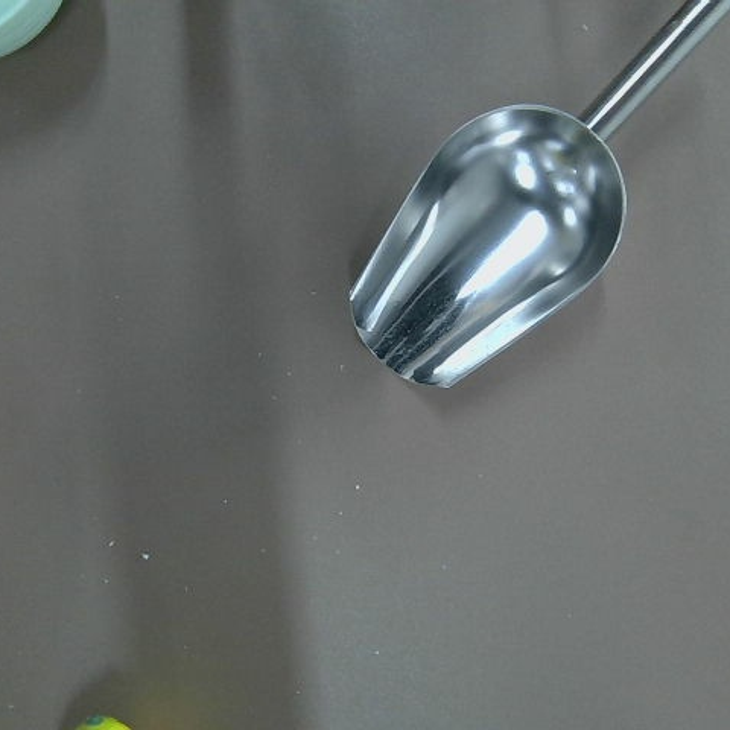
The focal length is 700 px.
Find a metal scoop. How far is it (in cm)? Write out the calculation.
Pixel: (491, 244)
Opposite edges: (468, 122), (622, 225)
Apparent size = √((622 − 468)² + (225 − 122)²) = 185 px
Actual size ≈ 8.8 cm
Distance from the camera = focal length × actual size ÷ apparent size = 700 × 8.8 ÷ 185 = 33.3 cm
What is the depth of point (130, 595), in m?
0.370
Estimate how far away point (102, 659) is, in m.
0.369
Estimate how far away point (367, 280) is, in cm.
35.4
